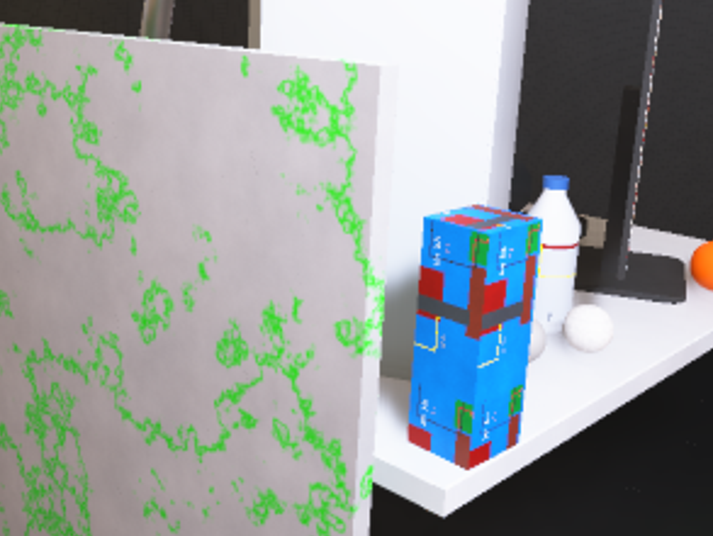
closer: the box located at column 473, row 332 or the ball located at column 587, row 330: The box
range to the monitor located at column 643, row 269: 147.4 centimetres
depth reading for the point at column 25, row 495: 107.2 centimetres
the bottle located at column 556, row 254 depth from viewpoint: 118.7 centimetres
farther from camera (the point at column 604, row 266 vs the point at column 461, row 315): The point at column 604, row 266
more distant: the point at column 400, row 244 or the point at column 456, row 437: The point at column 400, row 244
